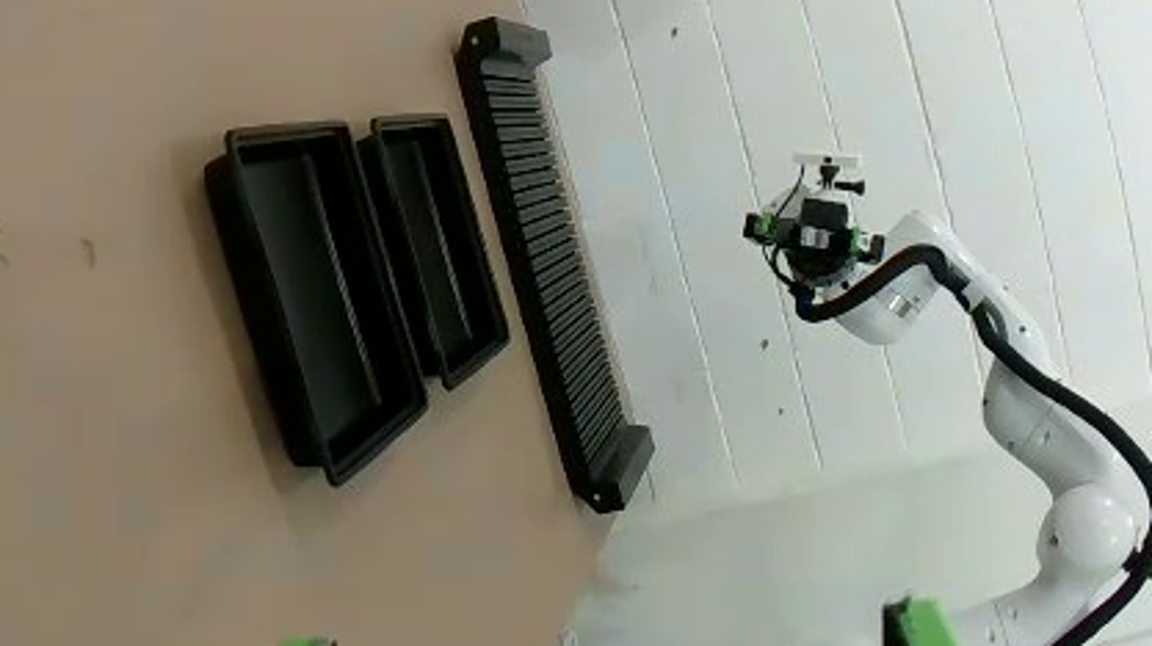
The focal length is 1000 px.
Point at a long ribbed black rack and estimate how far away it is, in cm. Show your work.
Position in the image: (551, 271)
Edges: (491, 16), (620, 508)
Size in pixels = √((620 − 491)² + (508 − 16)²) = 509 px
Real size ≈ 47.5 cm
Depth = focal length × real size / size in pixels = 1000 × 47.5 / 509 = 93.3 cm
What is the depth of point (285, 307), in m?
0.484
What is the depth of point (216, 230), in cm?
47.7
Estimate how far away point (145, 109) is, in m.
0.432
